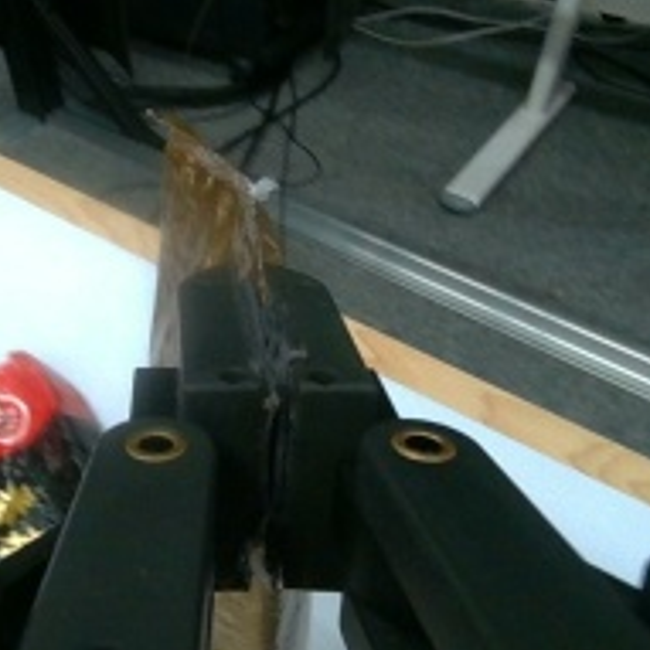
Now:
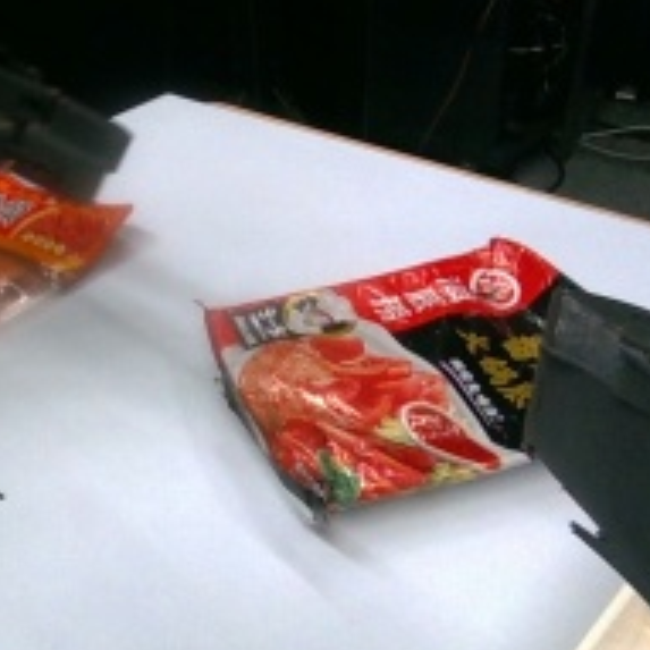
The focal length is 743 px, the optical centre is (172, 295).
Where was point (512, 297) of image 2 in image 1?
[20, 427]
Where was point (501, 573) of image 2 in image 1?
out of view
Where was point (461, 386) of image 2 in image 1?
out of view
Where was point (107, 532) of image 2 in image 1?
out of view
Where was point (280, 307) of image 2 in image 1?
out of view
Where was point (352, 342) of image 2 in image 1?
out of view
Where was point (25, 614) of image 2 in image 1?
out of view
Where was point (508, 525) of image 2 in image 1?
out of view
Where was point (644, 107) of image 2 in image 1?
out of view
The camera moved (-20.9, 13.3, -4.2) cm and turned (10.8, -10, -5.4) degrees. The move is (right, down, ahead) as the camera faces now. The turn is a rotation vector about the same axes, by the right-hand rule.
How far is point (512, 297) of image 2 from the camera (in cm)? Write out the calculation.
Match in image 1: (20, 427)
Lens distortion: small
Corrected for the turn = (20, 427) rotated by (-10.8, 10, 5.4) degrees = (129, 564)
Parallax in x = 129 - 512 = -383 px
Pixels from centre = 129 - 172 = -43 px
Depth = (focal length * move right - pixels from centre * move ahead) / parallax = (743 * (-20.9) - (-43) * (-4.2)) / (-383) = (-15528.7 - 180.6) / (-383) = -15709.3 / (-383) = 41.0 cm
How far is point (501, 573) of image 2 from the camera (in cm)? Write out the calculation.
Match in image 1: out of view, so can't triangulate
Depth by eye ≈ 29.1 cm
